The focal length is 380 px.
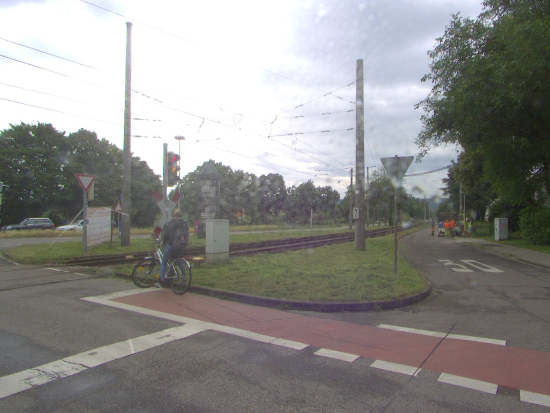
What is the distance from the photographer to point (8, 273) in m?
10.8

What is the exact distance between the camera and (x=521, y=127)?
18984 millimetres

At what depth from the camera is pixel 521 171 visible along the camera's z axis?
68.2ft

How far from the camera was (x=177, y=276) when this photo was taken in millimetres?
7749

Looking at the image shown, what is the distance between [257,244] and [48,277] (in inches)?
631

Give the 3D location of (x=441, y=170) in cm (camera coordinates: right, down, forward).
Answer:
(2287, -477, 5024)

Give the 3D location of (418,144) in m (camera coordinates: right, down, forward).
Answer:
(10.46, -4.34, 26.83)

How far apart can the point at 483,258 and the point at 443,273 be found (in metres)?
5.87

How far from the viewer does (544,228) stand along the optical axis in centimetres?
1885

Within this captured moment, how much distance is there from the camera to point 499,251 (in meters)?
18.2

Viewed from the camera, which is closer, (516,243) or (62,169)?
(516,243)

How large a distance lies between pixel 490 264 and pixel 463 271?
2525 millimetres

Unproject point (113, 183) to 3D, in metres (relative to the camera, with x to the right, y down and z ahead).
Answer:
(-23.56, -3.20, 56.77)

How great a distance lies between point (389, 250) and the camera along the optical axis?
1880 centimetres

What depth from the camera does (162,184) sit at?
63495 millimetres

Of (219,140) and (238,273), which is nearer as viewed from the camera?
(238,273)

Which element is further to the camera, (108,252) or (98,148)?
(98,148)

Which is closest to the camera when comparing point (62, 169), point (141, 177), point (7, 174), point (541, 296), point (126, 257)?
point (541, 296)

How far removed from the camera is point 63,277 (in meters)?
9.96

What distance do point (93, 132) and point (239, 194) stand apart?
27.3 m

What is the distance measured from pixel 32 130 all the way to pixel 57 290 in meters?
52.3

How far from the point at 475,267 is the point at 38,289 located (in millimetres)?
12873

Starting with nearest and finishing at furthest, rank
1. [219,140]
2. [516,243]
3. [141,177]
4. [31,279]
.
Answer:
[31,279]
[219,140]
[516,243]
[141,177]
